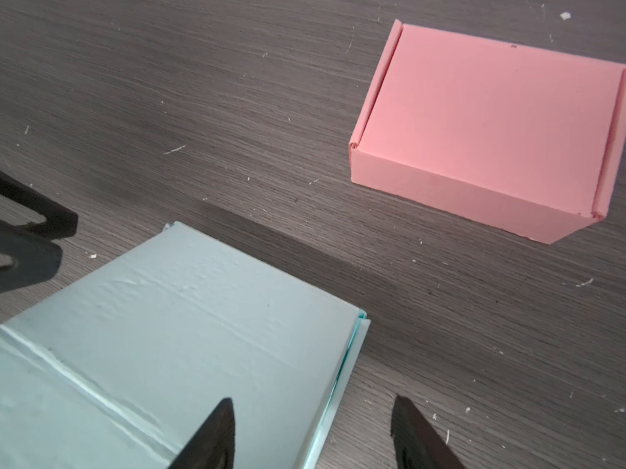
| jaw alignment to the pink box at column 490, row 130 | 10.8 centimetres to the right and 7.3 centimetres up |
| the pink box along-axis offset from the gripper tips | 13.1 centimetres |
